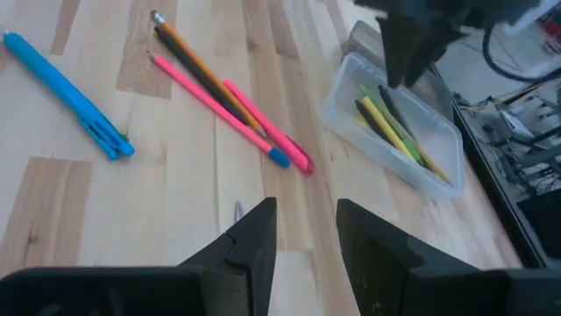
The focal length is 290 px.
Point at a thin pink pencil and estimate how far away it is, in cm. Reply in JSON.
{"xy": [197, 88], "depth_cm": 28.6}
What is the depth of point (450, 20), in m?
0.295
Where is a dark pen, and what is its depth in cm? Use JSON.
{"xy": [192, 67], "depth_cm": 29.8}
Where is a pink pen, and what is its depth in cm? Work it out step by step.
Pixel: (266, 123)
Edges: (225, 80), (312, 171)
Size in the image = √((312 - 225)² + (171 - 80)²) = 126 px
Physical size ≈ 13.6 cm
Depth = focal length · physical size / size in the image = 290 · 13.6 / 126 = 31.3 cm
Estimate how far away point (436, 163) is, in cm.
42.3
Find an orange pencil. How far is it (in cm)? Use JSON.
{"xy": [180, 44], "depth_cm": 30.5}
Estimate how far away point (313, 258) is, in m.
0.260
